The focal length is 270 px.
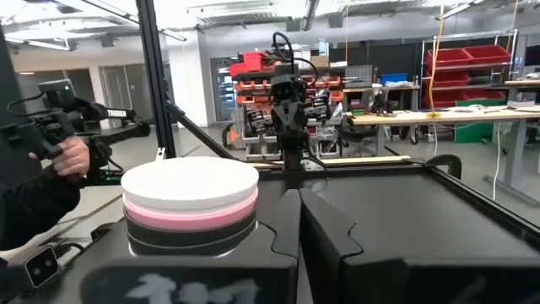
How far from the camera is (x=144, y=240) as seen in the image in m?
0.27

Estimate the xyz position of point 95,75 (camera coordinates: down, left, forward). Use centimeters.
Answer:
(-143.8, 328.4, 506.6)

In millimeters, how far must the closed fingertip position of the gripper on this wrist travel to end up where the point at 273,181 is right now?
661

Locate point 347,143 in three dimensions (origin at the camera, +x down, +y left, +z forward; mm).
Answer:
(-115, -933, 3361)

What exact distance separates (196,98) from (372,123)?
3866mm

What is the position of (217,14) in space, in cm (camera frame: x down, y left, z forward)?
(-253.4, 99.6, 500.5)

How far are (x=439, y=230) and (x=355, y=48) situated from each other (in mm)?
4033

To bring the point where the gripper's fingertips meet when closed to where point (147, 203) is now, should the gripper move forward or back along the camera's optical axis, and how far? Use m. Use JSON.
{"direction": "forward", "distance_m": 0.148}

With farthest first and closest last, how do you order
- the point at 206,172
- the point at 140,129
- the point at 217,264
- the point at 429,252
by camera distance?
the point at 140,129, the point at 429,252, the point at 206,172, the point at 217,264

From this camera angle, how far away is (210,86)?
5338mm

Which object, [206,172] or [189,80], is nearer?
[206,172]

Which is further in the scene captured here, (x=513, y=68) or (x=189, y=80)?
(x=189, y=80)

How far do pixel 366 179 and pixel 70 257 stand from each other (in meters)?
0.67

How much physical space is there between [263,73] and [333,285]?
2392 mm

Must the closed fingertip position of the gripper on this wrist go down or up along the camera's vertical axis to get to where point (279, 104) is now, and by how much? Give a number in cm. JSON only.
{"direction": "up", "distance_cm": 12.5}

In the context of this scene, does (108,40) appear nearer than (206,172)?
No

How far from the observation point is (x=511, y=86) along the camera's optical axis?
10.795ft

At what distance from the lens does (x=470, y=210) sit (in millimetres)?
517

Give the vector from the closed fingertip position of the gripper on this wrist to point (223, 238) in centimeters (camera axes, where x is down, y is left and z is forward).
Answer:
(6.6, 5.8, 16.1)

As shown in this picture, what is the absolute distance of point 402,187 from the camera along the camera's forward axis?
0.65 meters

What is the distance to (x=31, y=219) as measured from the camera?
639mm

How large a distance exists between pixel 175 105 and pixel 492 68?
431.2 centimetres

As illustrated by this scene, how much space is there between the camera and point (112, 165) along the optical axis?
2.884 feet

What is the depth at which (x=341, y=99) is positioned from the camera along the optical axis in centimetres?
237.9

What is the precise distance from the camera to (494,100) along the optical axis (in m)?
3.47

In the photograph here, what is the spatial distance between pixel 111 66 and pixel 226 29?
88.76 inches

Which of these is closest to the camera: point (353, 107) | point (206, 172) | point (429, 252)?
point (206, 172)
